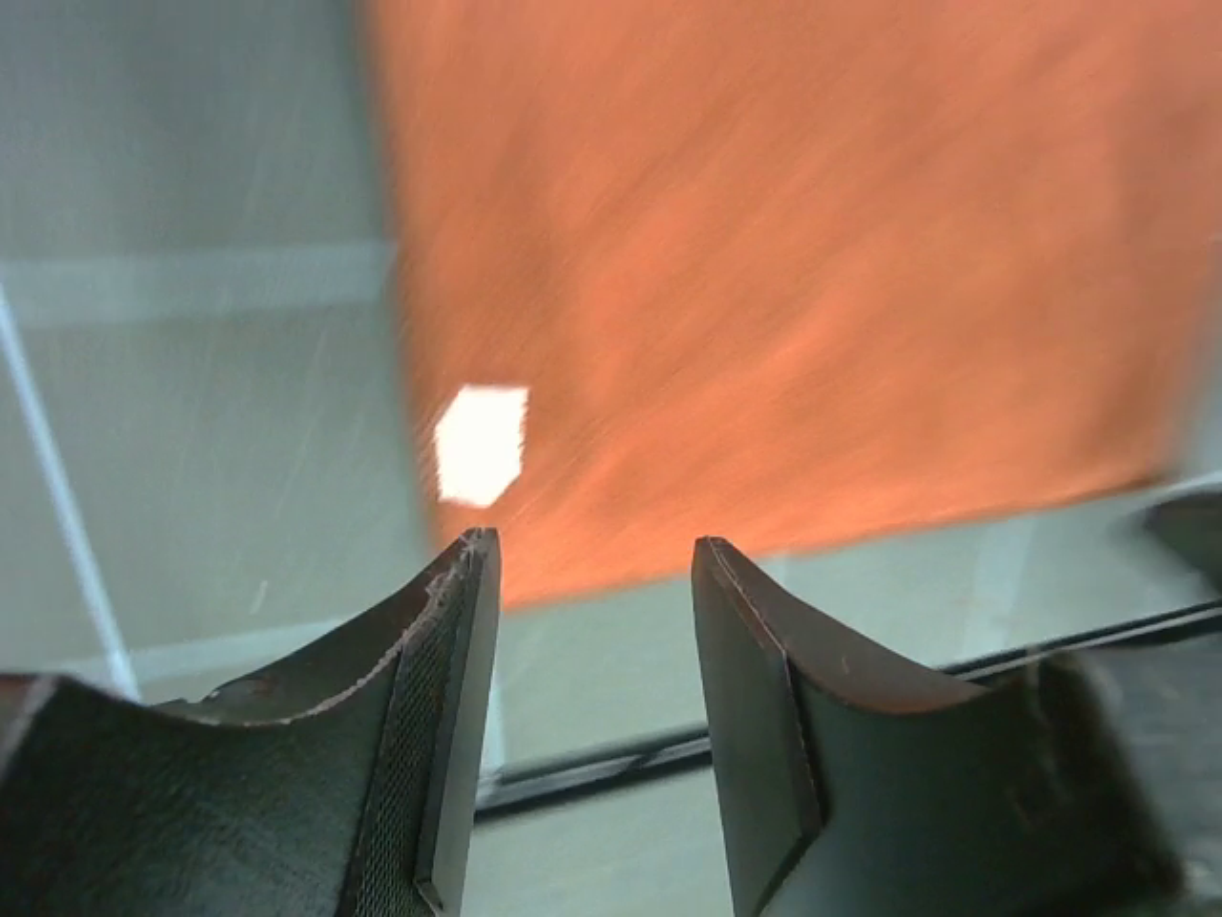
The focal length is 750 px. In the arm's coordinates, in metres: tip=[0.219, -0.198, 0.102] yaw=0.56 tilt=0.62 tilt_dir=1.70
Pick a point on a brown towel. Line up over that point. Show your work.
Brown towel: at (821, 272)
Where the gripper would land: (512, 431)
Offset right in the picture ~ 0.102 m
Offset up in the picture ~ 0.047 m
Picture right, in the arm's axes = (cos(yaw), sin(yaw)) = (cos(0.56), sin(0.56)) = (0.847, 0.531)
Picture up, in the arm's axes = (-sin(yaw), cos(yaw)) = (-0.531, 0.847)
Move = offset right * picture right + offset up * picture up = 0.102 * (0.847, 0.531) + 0.047 * (-0.531, 0.847) = (0.061, 0.094) m
Goal = tip + move = (0.219, -0.198) + (0.061, 0.094) = (0.280, -0.104) m
Length of the move = sqrt(0.061**2 + 0.094**2) = 0.112 m
Lined up before the move (within 0.02 m)? 0.112 >= 0.02, so no
